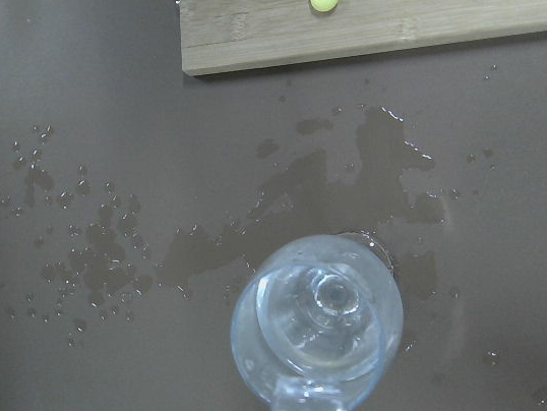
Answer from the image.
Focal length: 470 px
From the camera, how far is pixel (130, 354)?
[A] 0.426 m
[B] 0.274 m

[A]

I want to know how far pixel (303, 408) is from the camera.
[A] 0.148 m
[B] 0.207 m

[A]

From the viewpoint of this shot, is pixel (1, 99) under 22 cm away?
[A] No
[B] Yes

[A]

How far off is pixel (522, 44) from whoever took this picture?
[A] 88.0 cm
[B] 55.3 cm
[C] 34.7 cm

[C]

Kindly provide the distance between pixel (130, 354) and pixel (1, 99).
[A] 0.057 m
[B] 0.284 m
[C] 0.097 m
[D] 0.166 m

[B]

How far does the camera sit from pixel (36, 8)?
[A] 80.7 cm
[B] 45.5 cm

[B]

